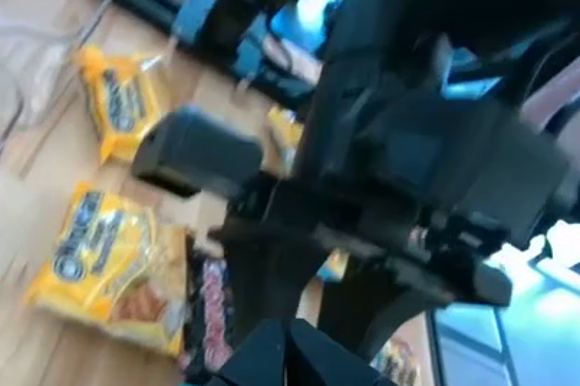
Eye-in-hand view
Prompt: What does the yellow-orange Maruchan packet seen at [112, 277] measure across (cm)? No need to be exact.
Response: 10 cm.

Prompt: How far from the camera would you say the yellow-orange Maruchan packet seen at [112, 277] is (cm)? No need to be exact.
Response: 34 cm.

